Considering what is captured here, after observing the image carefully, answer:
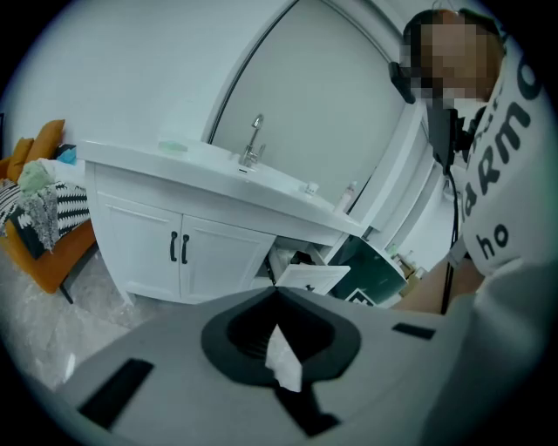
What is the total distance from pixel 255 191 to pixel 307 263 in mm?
369

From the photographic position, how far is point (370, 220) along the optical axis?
136.1 centimetres

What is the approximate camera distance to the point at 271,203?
32.8 cm

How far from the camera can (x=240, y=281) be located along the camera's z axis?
508mm

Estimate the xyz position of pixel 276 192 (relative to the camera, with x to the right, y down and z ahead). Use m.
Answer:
(-0.003, -0.079, 0.316)

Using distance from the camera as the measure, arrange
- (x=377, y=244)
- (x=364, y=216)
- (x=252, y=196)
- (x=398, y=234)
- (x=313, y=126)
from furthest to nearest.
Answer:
(x=398, y=234) → (x=377, y=244) → (x=364, y=216) → (x=313, y=126) → (x=252, y=196)

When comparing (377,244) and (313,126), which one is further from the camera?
(377,244)

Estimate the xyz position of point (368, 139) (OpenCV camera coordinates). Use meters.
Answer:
(0.898, -0.842, 1.022)

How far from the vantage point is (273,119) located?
759mm

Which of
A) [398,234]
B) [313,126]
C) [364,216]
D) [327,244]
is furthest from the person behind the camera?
[398,234]

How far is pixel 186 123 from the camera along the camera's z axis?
0.493 metres

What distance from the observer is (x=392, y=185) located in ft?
3.926

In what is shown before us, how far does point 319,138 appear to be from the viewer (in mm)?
912

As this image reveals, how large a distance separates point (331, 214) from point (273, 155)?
2.331 feet

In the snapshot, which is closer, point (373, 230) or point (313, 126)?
point (313, 126)

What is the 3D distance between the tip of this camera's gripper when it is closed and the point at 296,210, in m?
0.270

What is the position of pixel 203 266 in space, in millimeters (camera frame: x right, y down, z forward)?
(-261, 148, 414)

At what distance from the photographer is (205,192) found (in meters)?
0.294

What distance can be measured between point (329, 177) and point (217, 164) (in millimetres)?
969

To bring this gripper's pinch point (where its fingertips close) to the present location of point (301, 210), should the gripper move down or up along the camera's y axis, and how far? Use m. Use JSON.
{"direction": "up", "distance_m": 0.092}

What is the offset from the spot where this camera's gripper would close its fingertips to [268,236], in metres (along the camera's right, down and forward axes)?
(-0.038, -0.013, 0.318)

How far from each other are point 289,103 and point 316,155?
451mm

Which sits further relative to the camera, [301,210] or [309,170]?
[309,170]

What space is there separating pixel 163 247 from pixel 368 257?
3.924 ft

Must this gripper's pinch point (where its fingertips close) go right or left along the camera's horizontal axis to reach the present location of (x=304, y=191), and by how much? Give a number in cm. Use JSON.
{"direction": "right", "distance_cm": 15.7}

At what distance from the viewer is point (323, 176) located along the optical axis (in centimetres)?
111.5

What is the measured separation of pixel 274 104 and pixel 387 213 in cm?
215.5
